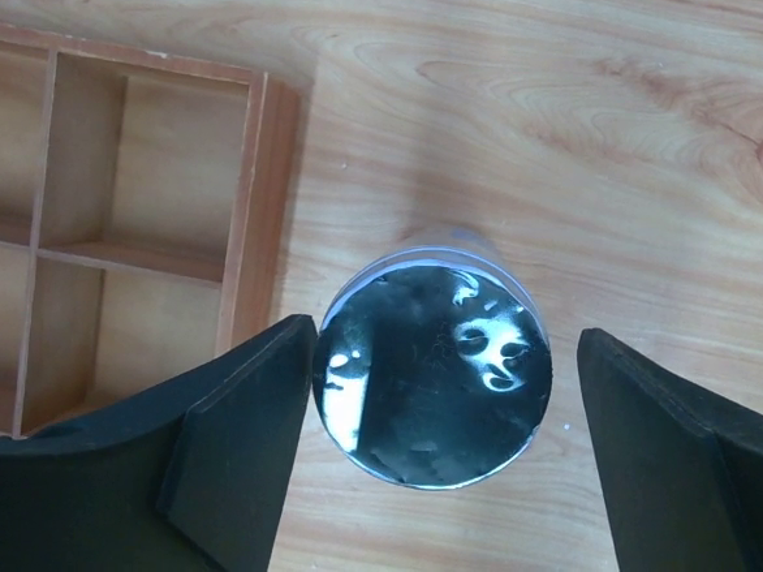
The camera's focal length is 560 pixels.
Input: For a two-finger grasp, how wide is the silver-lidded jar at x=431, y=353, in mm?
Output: 57 mm
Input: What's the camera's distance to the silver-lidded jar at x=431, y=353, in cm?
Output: 12.8 cm
